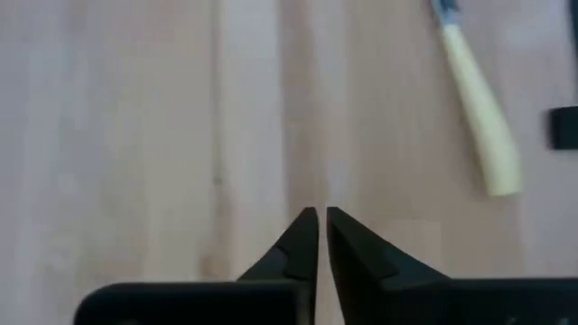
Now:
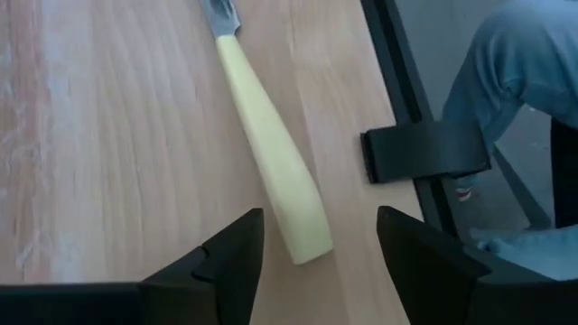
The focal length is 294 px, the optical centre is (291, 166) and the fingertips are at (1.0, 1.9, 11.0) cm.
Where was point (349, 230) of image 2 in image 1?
[532, 179]
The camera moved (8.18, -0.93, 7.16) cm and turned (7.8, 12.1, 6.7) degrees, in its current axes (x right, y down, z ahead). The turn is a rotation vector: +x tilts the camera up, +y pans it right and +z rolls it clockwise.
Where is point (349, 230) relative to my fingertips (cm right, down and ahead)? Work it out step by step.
In image 1: (532, 179)
Lens distortion: small
With the camera's turn undone = (532, 179) rotated by (-7.8, -12.1, -6.7) degrees = (446, 194)
Parallax in x = 446 - 349 = 97 px
Pixels from centre = 446 - 291 = 155 px
Depth = (focal length × move right - pixels from centre × move ahead) / parallax = (294 × 8.18 - 155 × 7.16) / 97 = (2404.92 - 1109.8) / 97 = 1295.12 / 97 = 13.4 cm
Right of the camera = (x - centre x) × depth / focal length = (349 - 291) × 13.4 / 294 = 2.6 cm
Down from the camera = (y - centre y) × depth / focal length = (230 - 166) × 13.4 / 294 = 2.9 cm
Offset = (right, down, depth) - fingertips = (2.6, 2.9, 13.4) - (1.0, 1.9, 11.0) = (1.6, 1.0, 2.4) cm
Would the fingertips close on that exact spot? no
